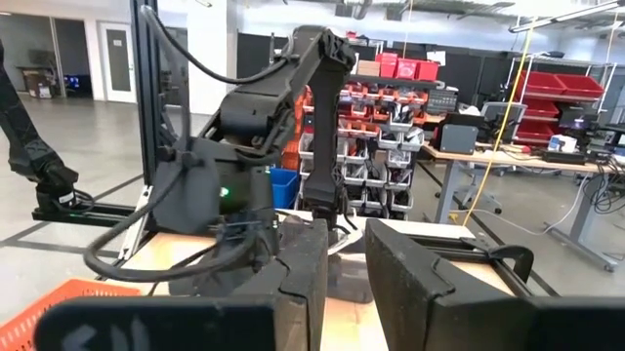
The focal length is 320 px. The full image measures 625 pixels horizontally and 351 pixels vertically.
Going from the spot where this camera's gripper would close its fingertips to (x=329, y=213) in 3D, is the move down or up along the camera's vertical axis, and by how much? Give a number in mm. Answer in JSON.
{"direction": "down", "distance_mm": 57}

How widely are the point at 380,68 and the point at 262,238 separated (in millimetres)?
2078

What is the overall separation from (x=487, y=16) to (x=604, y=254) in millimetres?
3754

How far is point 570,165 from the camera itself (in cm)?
215.2

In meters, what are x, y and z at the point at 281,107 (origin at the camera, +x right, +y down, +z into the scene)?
(-0.034, -0.073, 0.332)

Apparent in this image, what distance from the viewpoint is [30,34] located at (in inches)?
184.87

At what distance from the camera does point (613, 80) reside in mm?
4489

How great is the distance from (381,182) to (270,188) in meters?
2.038

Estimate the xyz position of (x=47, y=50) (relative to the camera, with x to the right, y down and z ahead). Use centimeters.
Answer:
(-411.8, -195.6, 479.8)

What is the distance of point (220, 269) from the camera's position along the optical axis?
26.7cm

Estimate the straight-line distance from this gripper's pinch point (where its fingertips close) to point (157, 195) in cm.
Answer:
20.5

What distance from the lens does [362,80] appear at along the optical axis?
2.141 meters

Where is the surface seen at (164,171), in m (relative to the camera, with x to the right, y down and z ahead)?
(-0.124, -0.005, 0.260)

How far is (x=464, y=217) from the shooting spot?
294.8 cm

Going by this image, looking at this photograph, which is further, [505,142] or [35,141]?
[505,142]

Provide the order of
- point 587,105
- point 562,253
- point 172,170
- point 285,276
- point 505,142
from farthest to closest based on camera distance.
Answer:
1. point 587,105
2. point 505,142
3. point 562,253
4. point 172,170
5. point 285,276

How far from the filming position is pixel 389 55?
2142mm

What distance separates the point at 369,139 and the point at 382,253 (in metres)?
2.239

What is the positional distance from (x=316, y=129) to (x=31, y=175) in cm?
58.8

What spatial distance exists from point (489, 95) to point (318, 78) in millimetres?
5013

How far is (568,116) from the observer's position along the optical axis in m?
4.250

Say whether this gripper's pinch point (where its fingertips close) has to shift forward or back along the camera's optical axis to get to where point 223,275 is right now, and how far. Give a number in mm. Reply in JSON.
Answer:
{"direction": "forward", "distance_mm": 159}

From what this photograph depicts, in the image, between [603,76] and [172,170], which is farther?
[603,76]

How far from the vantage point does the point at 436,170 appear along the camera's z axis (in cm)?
436.3

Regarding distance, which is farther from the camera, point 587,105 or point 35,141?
point 587,105

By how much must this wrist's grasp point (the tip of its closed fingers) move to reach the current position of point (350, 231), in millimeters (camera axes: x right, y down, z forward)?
(64, 95, 539)

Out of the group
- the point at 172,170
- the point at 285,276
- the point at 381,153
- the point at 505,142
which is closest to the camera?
the point at 285,276
